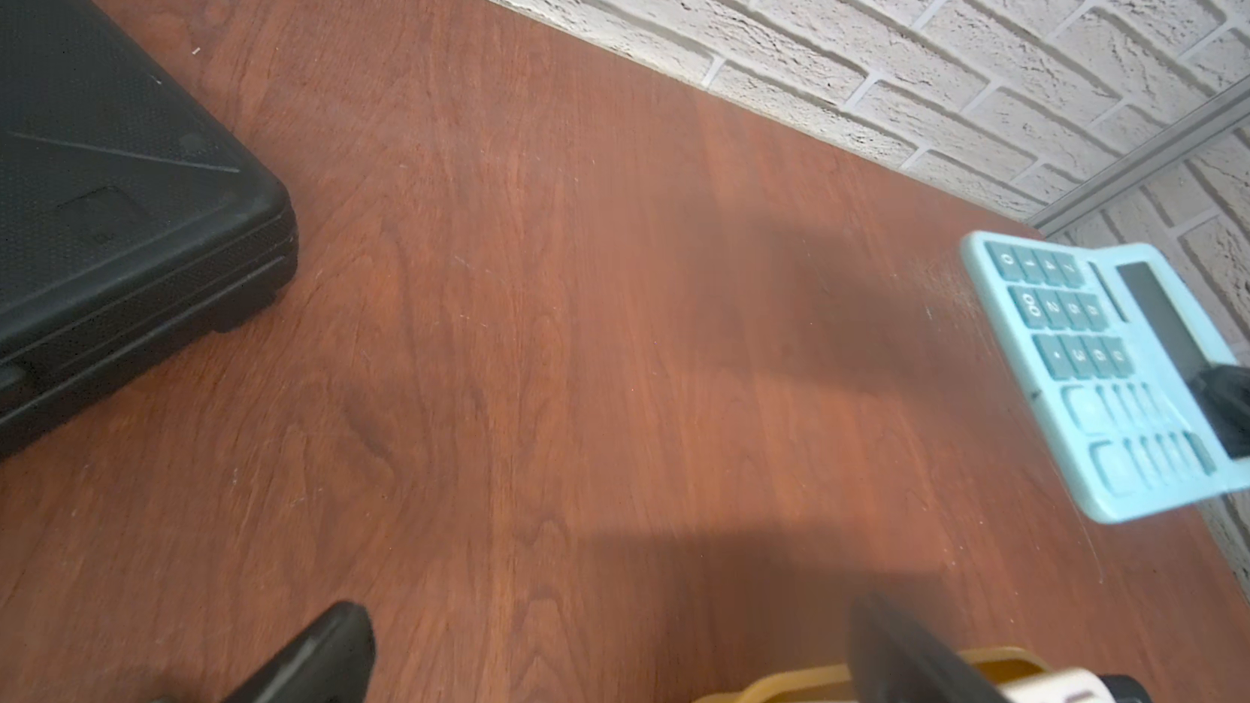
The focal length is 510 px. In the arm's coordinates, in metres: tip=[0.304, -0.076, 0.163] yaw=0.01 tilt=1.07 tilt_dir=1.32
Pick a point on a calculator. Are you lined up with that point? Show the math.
Calculator: pixel (1109, 336)
Going straight down, the gripper lands at: (457, 637)
Gap right in the picture ≈ 0.226 m
Gap up in the picture ≈ 0.101 m
Picture right, in the arm's axes = (cos(yaw), sin(yaw)) = (cos(0.01), sin(0.01)) = (1.000, 0.010)
Picture up, in the arm's axes = (-sin(yaw), cos(yaw)) = (-0.010, 1.000)
Move = gap right × picture right + gap up × picture up = 0.226 × (1.000, 0.010) + 0.101 × (-0.010, 1.000) = (0.225, 0.103) m
Target = tip + move = (0.304, -0.076) + (0.225, 0.103) = (0.529, 0.027) m
Length of the move = √(0.225² + 0.103²) = 0.247 m
Lined up (within 0.02 m)? 0.247 ≥ 0.02, so no
